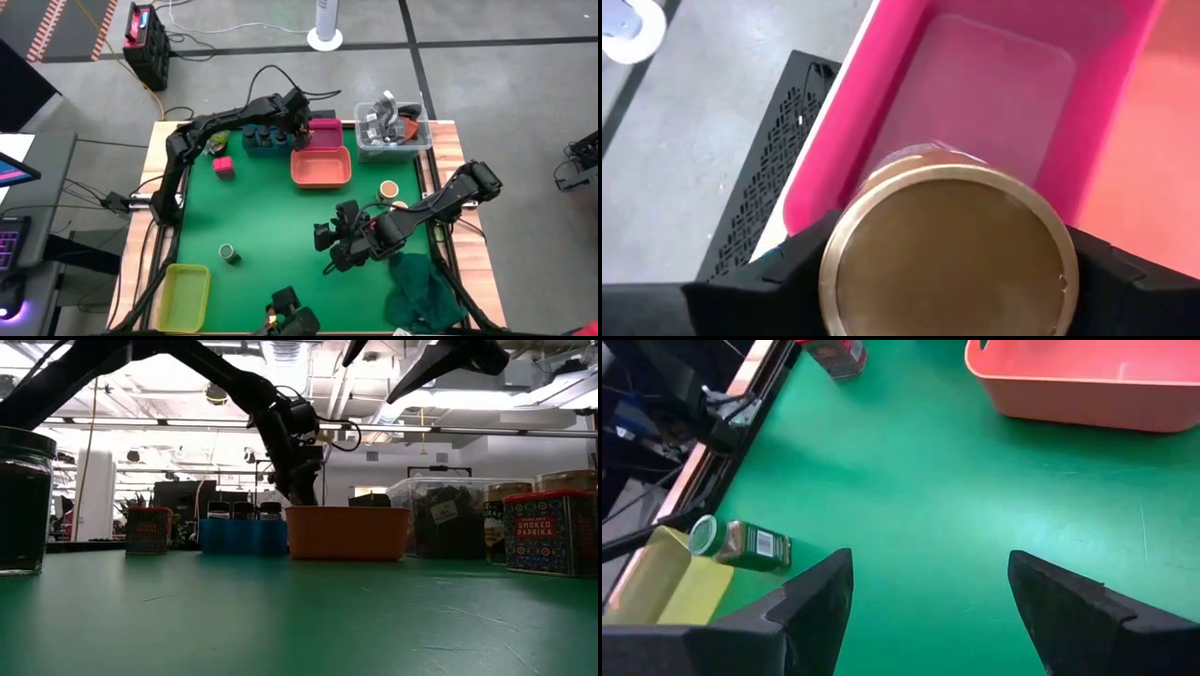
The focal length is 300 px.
Prompt: Give the depth of the point at (1185, 366) relative to the camera. Answer in meters.
Response: From the viewpoint of this photo, the point at (1185, 366) is 0.265 m away.

Prompt: Tell me the distance from the viewpoint to the point at (1059, 515). Answer in meters.
Response: In camera coordinates, the point at (1059, 515) has a depth of 0.272 m.

Prompt: When you look at this photo, can you tell me which of the two, the point at (667, 431) or the point at (665, 503), is positioned farther away from the camera that took it?
Response: Of the pair the point at (667, 431) and the point at (665, 503), the one farther out is the point at (665, 503).

Prompt: i need the depth for the point at (898, 518)
Answer in meters.
Response: Looking through the camera, the point at (898, 518) is about 0.346 m away.

Prompt: Tell me the distance between the point at (667, 431) and the point at (962, 560). Answer in meters.
Response: The real-world distance between the point at (667, 431) and the point at (962, 560) is approximately 0.464 m.

Prompt: From the camera, how far is the point at (962, 560), in meters?
Response: The point at (962, 560) appears at a camera distance of 0.298 m.

